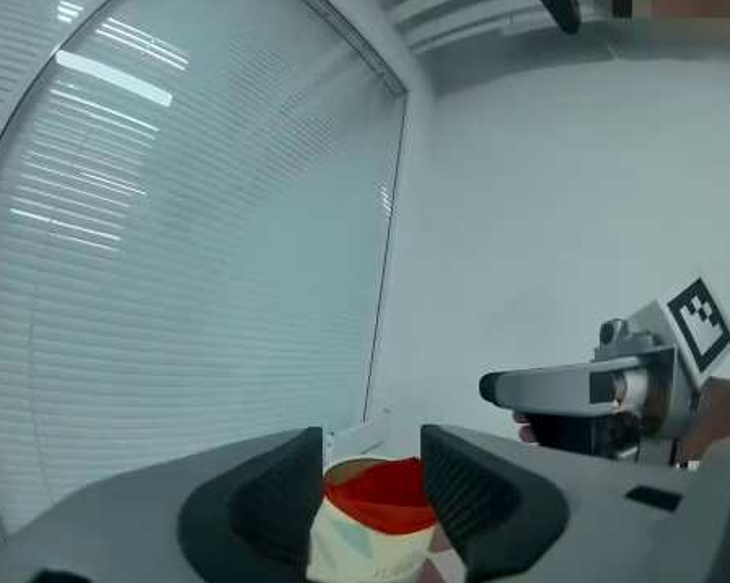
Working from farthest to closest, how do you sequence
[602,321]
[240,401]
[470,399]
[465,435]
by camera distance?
[470,399]
[602,321]
[240,401]
[465,435]

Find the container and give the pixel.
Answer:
(370, 546)

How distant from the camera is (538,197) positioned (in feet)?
2.829

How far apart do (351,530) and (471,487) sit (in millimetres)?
268

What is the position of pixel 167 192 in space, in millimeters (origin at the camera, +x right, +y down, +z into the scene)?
(-411, -212, 422)

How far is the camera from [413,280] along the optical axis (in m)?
1.056

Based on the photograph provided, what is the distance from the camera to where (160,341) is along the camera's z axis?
412 mm

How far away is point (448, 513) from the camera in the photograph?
0.064 m

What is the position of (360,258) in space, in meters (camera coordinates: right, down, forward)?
(-0.015, -0.118, 0.863)

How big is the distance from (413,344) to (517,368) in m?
0.444

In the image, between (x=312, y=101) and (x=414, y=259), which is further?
(x=414, y=259)

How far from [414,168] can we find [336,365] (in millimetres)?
935

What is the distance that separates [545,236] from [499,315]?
363 millimetres

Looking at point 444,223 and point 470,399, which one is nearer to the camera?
point 470,399

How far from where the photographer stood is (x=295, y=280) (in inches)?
26.19

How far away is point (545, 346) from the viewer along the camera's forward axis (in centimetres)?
74.8

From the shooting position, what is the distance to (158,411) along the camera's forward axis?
15.37 inches

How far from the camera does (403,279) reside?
1001mm
